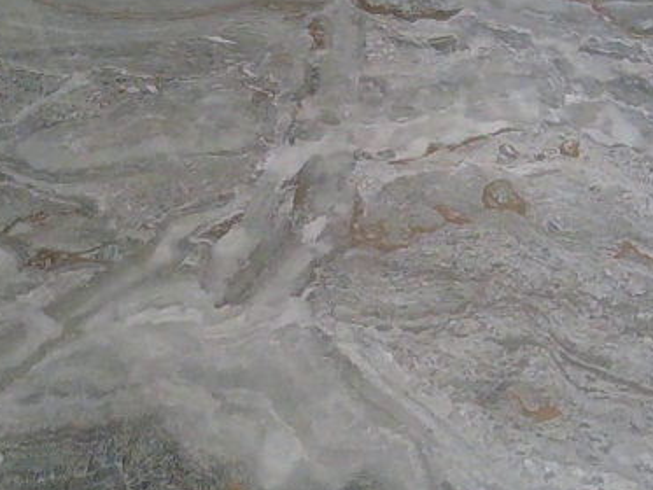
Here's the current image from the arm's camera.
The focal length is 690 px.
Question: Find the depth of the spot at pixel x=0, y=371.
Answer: Roughly 18.7 cm from the viewpoint.

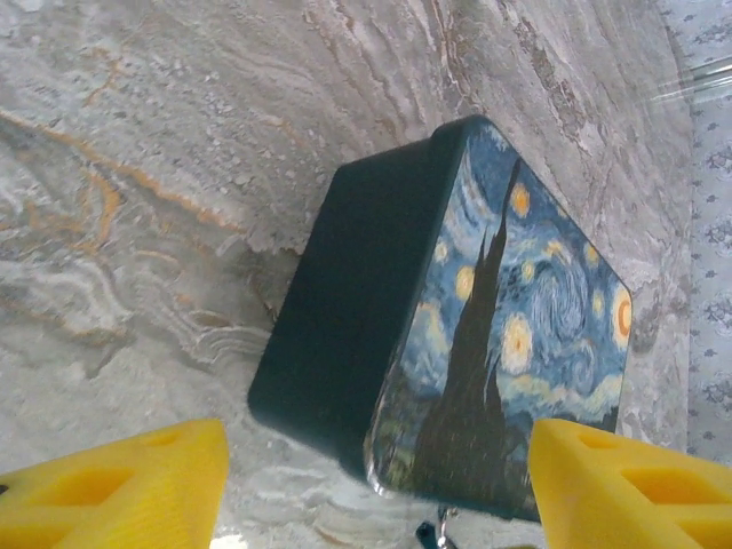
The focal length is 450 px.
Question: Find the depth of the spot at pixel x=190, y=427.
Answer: Roughly 8.4 cm from the viewpoint.

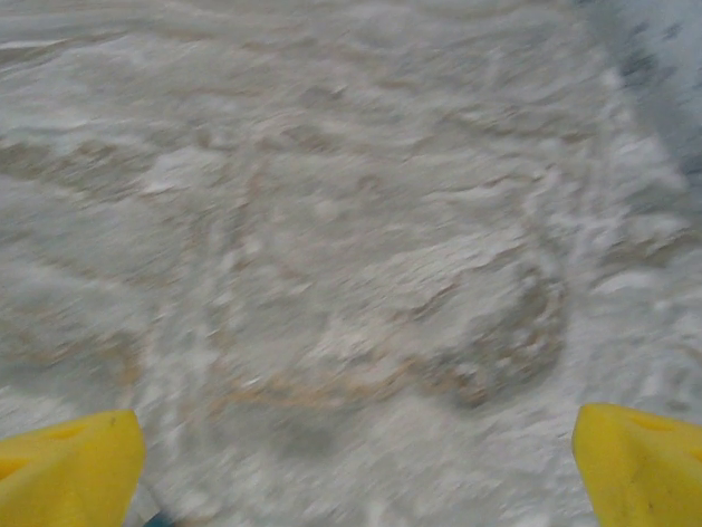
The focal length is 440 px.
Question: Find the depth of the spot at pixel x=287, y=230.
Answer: Roughly 27.0 cm from the viewpoint.

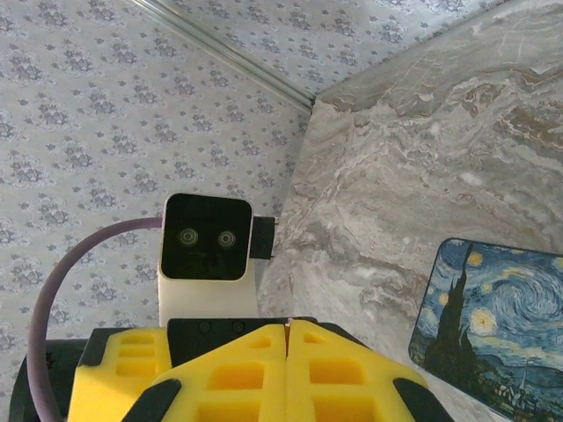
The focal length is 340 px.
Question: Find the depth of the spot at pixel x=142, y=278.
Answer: Roughly 71.0 cm from the viewpoint.

